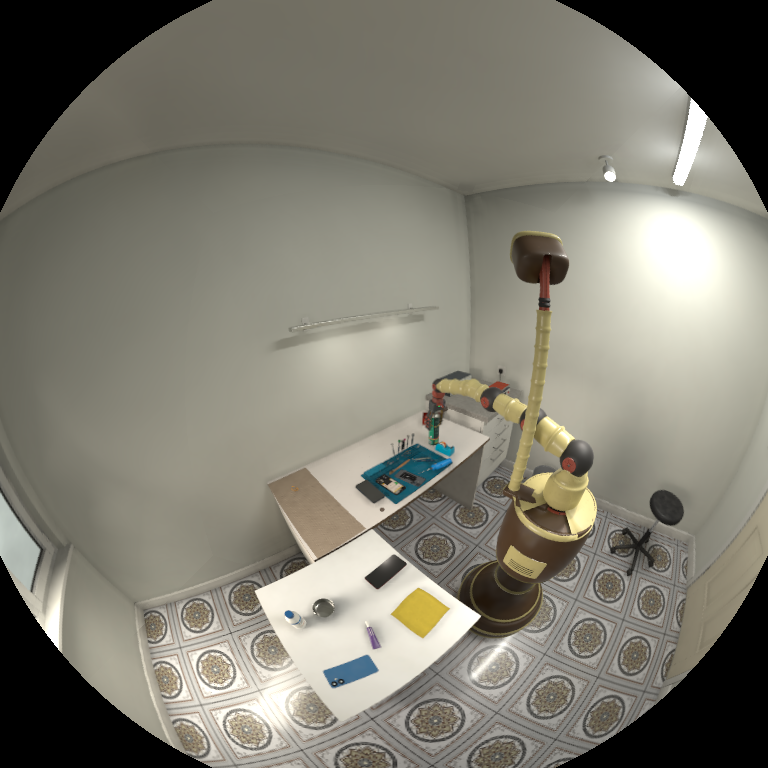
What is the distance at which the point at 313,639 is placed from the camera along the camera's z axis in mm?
508

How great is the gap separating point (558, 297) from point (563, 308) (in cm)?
9.1

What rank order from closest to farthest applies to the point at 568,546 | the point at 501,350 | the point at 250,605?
1. the point at 568,546
2. the point at 250,605
3. the point at 501,350

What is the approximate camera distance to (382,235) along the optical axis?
4.565ft

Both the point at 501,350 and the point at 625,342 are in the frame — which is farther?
the point at 501,350

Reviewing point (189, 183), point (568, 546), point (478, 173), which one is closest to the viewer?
point (568, 546)

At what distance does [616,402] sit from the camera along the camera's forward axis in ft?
4.326

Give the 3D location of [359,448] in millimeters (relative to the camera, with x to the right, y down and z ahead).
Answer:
(-158, 415, 1591)

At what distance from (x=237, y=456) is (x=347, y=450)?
0.690 m

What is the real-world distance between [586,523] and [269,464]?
59.98 inches

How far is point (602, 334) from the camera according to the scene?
1310 millimetres

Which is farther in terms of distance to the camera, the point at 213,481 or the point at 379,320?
the point at 379,320

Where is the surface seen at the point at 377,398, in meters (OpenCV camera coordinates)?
(-0.044, 0.097, 1.696)

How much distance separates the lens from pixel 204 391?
983 millimetres

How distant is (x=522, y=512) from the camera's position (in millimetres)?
700

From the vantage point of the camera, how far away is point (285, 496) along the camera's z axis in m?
1.182

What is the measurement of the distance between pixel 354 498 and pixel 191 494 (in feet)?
2.981

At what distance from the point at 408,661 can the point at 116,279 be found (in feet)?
5.842

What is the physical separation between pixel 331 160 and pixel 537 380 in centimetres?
151.7

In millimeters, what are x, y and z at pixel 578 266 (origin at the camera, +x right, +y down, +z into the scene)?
(1392, -841, 1299)

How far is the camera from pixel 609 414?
1379 millimetres

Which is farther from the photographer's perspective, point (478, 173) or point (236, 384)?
point (478, 173)

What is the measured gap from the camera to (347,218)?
1216mm
